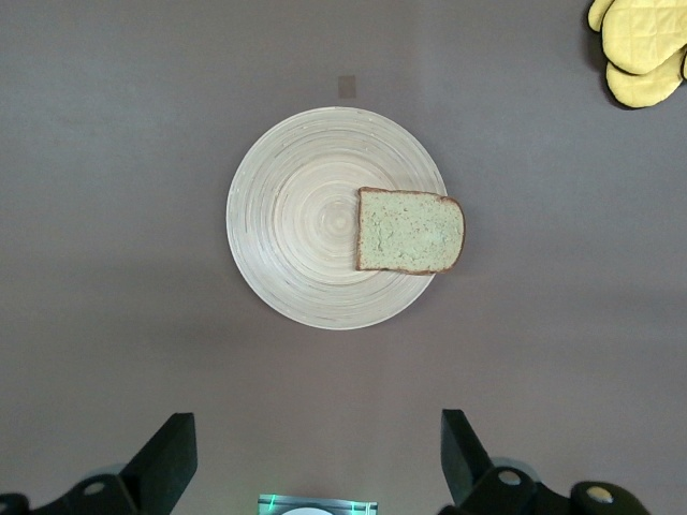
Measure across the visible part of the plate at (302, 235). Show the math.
Actual size ≈ 30.1 cm
Opposite edges: (316, 327), (349, 109)
Size in the image = sqrt((349 - 316)^2 + (327 - 109)^2) = 220 px
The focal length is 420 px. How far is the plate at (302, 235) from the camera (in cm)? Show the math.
Distance = focal length * actual size / size in the image = 420 * 30.1 / 220 = 57.5 cm
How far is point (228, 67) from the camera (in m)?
0.57
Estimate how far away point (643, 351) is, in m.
0.63
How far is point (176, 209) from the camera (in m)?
0.60
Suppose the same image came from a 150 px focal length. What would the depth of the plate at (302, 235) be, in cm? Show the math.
Distance = focal length * actual size / size in the image = 150 * 30.1 / 220 = 20.5 cm
